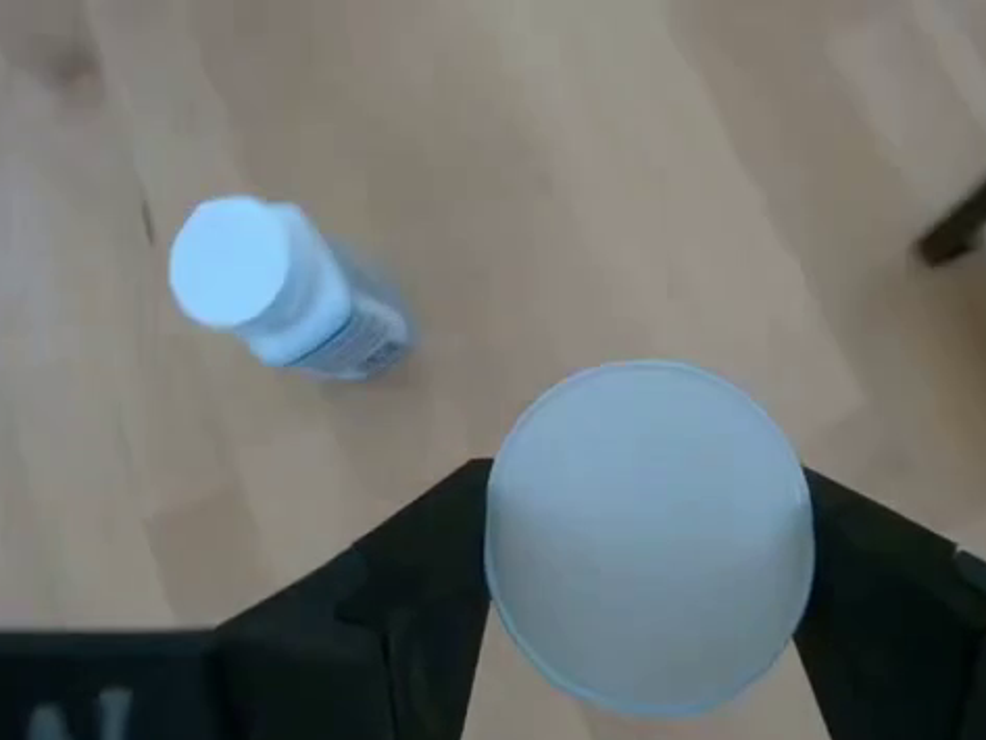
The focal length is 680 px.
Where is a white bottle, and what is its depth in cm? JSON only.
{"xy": [267, 284], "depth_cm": 19.1}
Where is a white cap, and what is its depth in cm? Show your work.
Pixel: (647, 551)
Opposite edges: (486, 537), (811, 537)
Size in the image = 811 - 486 = 325 px
Real size ≈ 4.3 cm
Depth = focal length · real size / size in the image = 680 · 4.3 / 325 = 9.0 cm
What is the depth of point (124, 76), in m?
0.31
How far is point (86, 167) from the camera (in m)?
0.30
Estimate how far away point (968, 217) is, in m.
0.20
